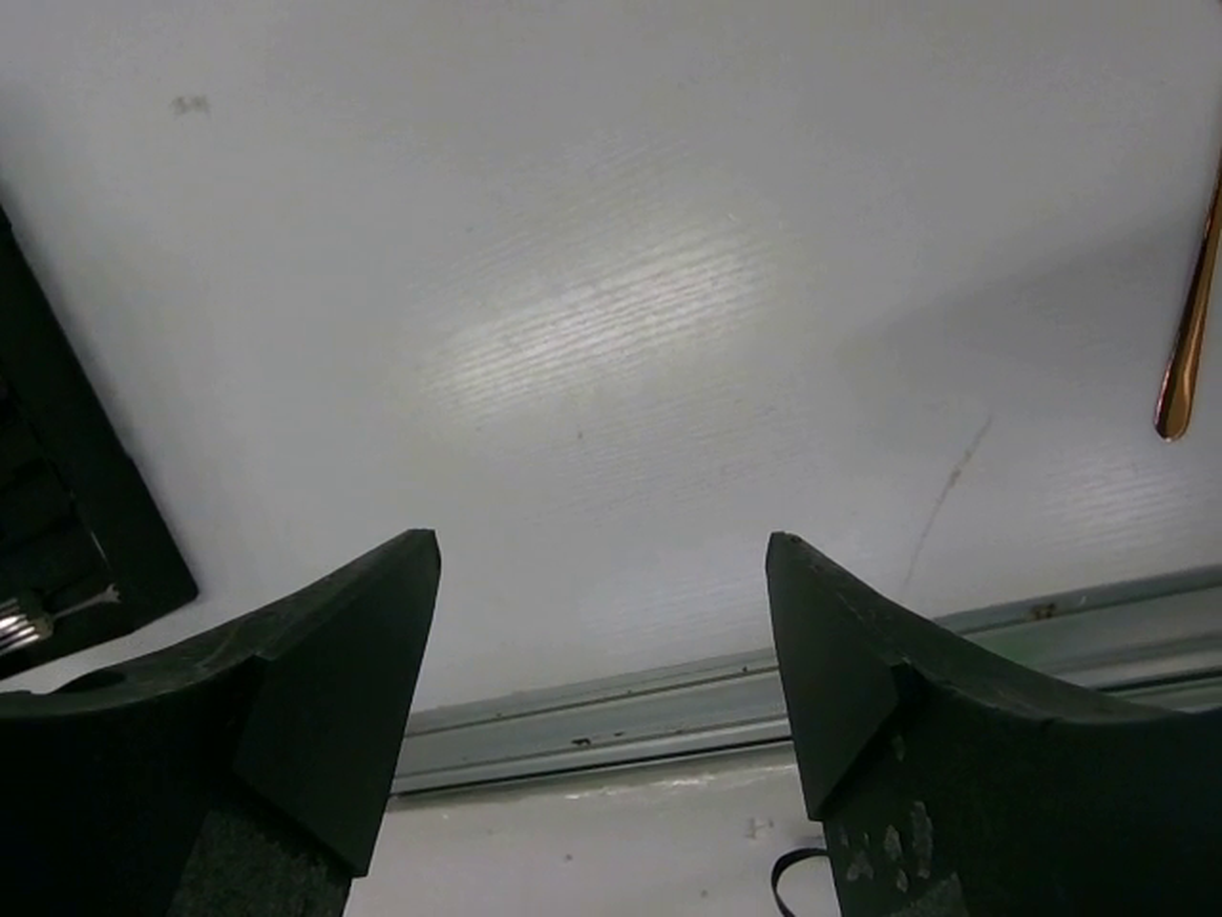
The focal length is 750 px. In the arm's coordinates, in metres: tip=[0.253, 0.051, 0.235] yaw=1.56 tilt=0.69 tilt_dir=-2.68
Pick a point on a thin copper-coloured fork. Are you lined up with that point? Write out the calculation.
Thin copper-coloured fork: pixel (1173, 415)
Where the gripper would land if it went straight down: (785, 379)
Gap right in the picture ≈ 0.157 m
Gap up in the picture ≈ -0.005 m
Picture right, in the arm's axes = (cos(yaw), sin(yaw)) = (cos(1.56), sin(1.56)) = (0.011, 1.000)
Picture up, in the arm's axes = (-sin(yaw), cos(yaw)) = (-1.000, 0.011)
Move = gap right × picture right + gap up × picture up = 0.157 × (0.011, 1.000) + (-0.005) × (-1.000, 0.011) = (0.007, 0.157) m
Goal = tip + move = (0.253, 0.051) + (0.007, 0.157) = (0.260, 0.208) m
Distance to move = √(0.007² + 0.157²) = 0.157 m
Lined up (within 0.02 m)? 0.157 ≥ 0.02, so no
